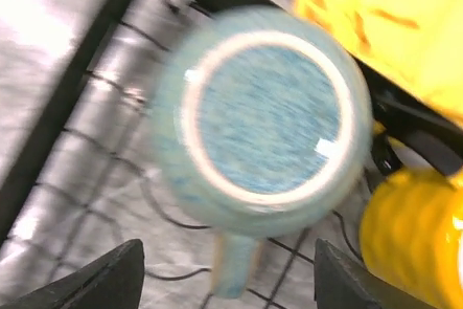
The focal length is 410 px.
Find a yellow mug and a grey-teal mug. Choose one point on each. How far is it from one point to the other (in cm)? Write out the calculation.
Yellow mug: pixel (459, 235), depth ≈ 18.7 cm
Grey-teal mug: pixel (261, 114), depth ≈ 17.1 cm
Offset across the image ≈ 10.5 cm
Depth offset = 18.7 - 17.1 = 1.6 cm
Distance = √(offset across the image² + depth offset²) = √(10.5² + 1.6²) = 10.6 cm
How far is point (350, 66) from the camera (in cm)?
18.1
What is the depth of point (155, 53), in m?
0.269
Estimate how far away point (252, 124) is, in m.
0.171
